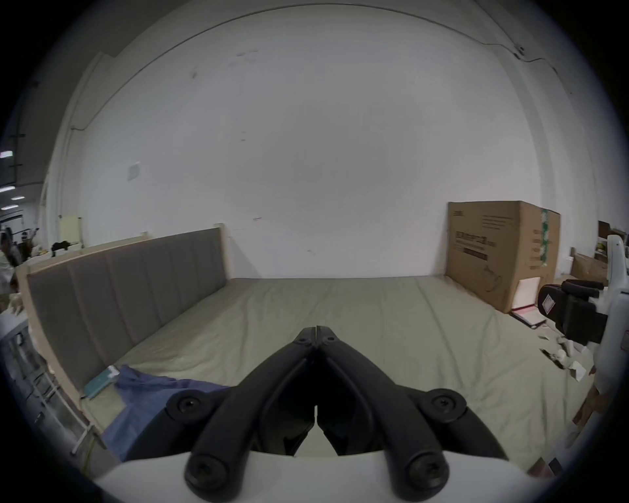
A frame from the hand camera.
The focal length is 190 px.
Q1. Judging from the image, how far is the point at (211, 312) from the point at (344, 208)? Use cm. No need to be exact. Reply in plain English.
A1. Around 90 cm, point to point.

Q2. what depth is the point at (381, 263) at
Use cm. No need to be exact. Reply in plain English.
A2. Roughly 113 cm from the viewpoint.

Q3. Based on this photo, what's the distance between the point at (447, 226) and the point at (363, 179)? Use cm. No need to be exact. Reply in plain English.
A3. Roughly 66 cm.

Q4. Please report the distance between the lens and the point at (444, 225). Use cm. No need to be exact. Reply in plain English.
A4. Its depth is about 104 cm.

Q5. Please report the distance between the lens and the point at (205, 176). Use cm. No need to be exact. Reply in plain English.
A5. 109 cm or so.

